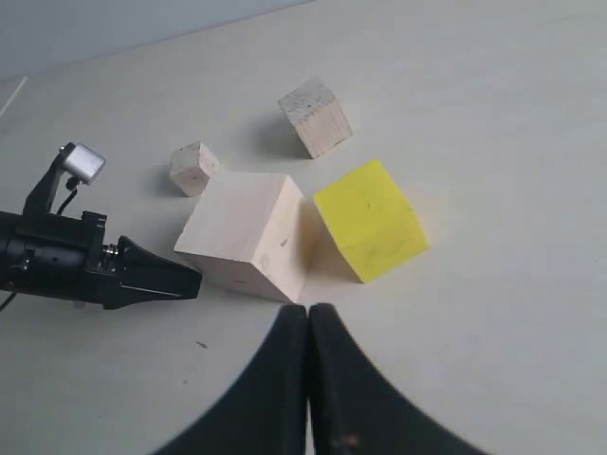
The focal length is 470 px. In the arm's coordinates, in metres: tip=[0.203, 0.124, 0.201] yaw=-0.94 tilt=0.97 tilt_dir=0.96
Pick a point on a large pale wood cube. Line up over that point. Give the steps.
Large pale wood cube: at (251, 232)
Going straight down, the gripper lands at: (449, 433)
Error right in the picture ~ -0.114 m
Error up in the picture ~ 0.134 m
Picture right, in the arm's axes = (cos(yaw), sin(yaw)) = (cos(-0.94), sin(-0.94)) = (0.590, -0.808)
Picture up, in the arm's axes = (-sin(yaw), cos(yaw)) = (0.808, 0.590)
Move = error right * picture right + error up * picture up = -0.114 * (0.590, -0.808) + 0.134 * (0.808, 0.590) = (0.041, 0.171) m
Goal = tip + move = (0.203, 0.124) + (0.041, 0.171) = (0.244, 0.295) m
Distance to move = sqrt(0.041**2 + 0.171**2) = 0.176 m
Already lined up (within 0.02 m)? 0.176 >= 0.02, so no
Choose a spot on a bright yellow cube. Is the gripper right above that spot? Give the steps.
Bright yellow cube: at (370, 217)
Going straight down, the gripper lands at: (449, 433)
Error right in the picture ~ -0.027 m
Error up in the picture ~ 0.138 m
Picture right, in the arm's axes = (cos(yaw), sin(yaw)) = (cos(-0.94), sin(-0.94)) = (0.590, -0.808)
Picture up, in the arm's axes = (-sin(yaw), cos(yaw)) = (0.808, 0.590)
Move = error right * picture right + error up * picture up = -0.027 * (0.590, -0.808) + 0.138 * (0.808, 0.590) = (0.096, 0.103) m
Goal = tip + move = (0.203, 0.124) + (0.096, 0.103) = (0.299, 0.227) m
Distance to move = sqrt(0.096**2 + 0.103**2) = 0.141 m
Lined up (within 0.02 m)? 0.141 >= 0.02, so no
